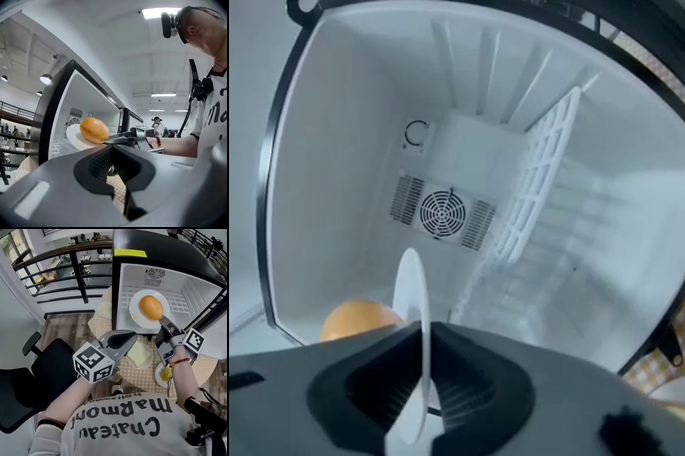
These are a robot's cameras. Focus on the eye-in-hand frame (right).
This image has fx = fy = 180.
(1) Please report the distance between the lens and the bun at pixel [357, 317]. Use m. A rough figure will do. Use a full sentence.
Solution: The bun at pixel [357, 317] appears at a camera distance of 0.10 meters.
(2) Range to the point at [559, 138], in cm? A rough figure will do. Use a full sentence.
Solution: From the viewpoint of this photo, the point at [559, 138] is 14 centimeters away.
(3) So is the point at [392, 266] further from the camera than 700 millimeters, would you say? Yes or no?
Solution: no
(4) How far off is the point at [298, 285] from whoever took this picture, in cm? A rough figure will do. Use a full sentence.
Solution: The point at [298, 285] has a depth from the camera of 18 centimeters.
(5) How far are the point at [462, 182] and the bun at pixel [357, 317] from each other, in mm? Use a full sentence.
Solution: Measured in 3D, the distance from the point at [462, 182] to the bun at pixel [357, 317] is 271 millimeters.
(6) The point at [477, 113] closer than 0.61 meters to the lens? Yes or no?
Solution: yes
